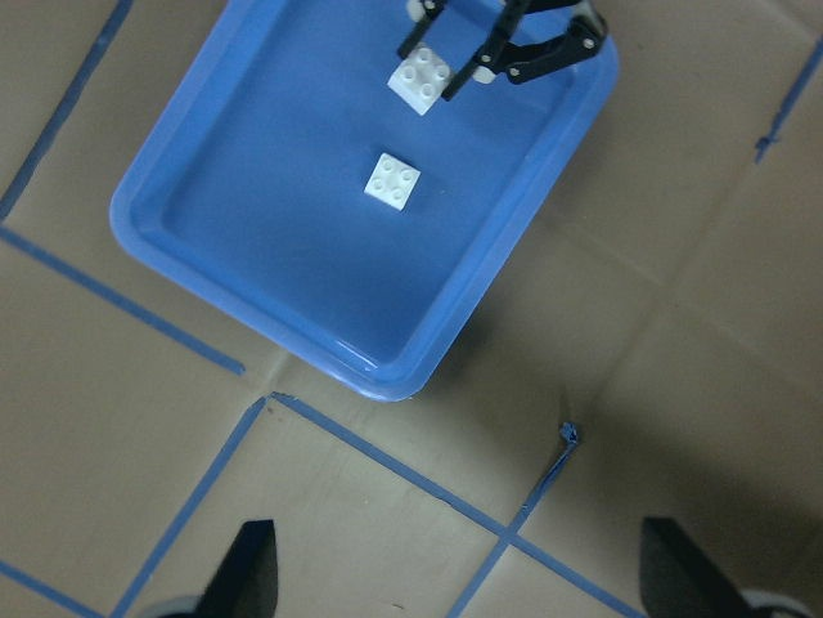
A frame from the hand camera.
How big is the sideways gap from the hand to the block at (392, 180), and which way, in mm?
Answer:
Left 30 millimeters
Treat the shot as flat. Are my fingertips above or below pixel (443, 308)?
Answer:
Below
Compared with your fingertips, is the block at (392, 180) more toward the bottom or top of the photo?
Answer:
Top
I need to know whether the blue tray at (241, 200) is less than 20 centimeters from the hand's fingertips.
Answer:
No
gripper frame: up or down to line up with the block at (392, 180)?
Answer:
Up
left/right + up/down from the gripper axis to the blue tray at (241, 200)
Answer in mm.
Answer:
Left 150 millimeters / up 112 millimeters
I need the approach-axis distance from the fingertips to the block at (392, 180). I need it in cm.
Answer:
32.5 centimeters
